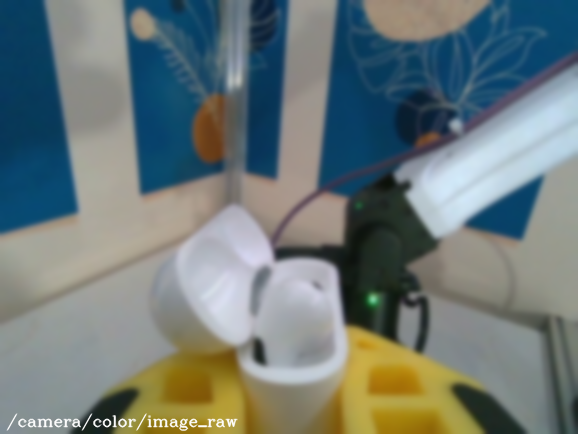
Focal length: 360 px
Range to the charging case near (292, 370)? 0.060 m
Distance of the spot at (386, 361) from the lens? 0.069 m
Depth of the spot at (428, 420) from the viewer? 0.056 m
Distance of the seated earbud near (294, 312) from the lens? 0.066 m
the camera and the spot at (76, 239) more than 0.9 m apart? no
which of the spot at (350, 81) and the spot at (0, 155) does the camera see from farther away the spot at (350, 81)
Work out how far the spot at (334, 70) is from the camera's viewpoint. 0.731 m
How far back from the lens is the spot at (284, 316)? 0.067 m
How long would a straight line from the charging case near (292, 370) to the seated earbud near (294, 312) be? 0.011 m
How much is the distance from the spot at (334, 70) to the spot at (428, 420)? 0.757 m
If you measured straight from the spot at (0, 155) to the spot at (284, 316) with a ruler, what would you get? 0.596 m
